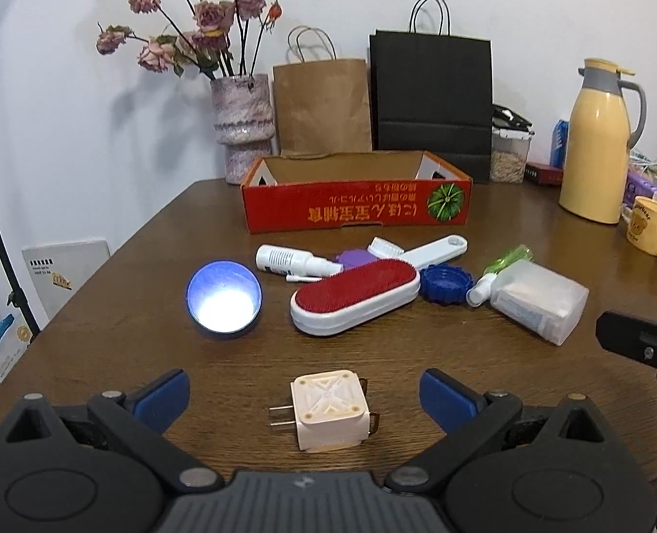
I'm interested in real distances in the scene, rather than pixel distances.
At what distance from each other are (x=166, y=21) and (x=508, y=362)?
3.107ft

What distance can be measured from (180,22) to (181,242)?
0.596 meters

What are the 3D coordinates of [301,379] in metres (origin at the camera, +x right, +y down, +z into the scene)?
(-0.016, 0.070, 0.215)

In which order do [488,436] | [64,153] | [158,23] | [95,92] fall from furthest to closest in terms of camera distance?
1. [64,153]
2. [95,92]
3. [158,23]
4. [488,436]

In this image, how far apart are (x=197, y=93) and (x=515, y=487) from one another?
2.998 ft

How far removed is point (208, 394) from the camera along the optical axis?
0.243 m

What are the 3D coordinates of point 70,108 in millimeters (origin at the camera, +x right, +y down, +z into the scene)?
(-707, -457, 746)

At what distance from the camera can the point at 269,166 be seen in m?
0.675

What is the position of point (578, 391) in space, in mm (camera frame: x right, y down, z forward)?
(201, 95, 224)

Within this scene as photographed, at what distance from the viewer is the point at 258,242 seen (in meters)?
0.479

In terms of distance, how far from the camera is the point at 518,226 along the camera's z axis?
1.694 feet

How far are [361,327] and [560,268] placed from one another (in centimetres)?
28.8

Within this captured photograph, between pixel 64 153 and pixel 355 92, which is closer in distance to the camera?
pixel 355 92

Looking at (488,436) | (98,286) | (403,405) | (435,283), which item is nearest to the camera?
(488,436)

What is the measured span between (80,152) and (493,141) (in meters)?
1.065

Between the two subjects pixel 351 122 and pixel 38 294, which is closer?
pixel 351 122

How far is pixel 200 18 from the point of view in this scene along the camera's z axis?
50.0 cm

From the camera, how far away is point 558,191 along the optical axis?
2.325 feet

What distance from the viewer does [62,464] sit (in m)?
0.048

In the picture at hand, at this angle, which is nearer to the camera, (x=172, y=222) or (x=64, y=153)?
(x=172, y=222)

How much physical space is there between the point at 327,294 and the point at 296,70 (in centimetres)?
60.3

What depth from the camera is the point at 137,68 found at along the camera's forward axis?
718 mm

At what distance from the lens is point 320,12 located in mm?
672
